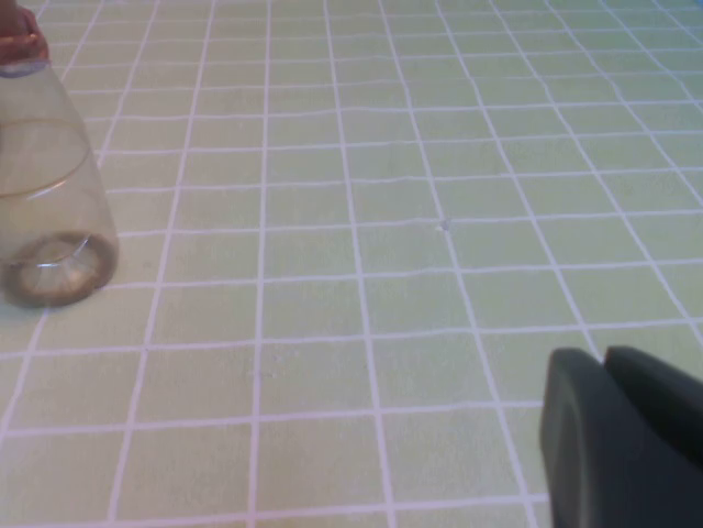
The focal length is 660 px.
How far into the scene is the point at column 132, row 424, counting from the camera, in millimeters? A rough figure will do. 266 mm.
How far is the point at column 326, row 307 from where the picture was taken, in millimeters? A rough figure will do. 314 mm.
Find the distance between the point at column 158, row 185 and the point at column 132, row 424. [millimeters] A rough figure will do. 165 mm.
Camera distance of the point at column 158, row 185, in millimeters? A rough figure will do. 386 mm.
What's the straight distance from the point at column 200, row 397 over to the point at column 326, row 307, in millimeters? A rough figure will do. 73 mm.
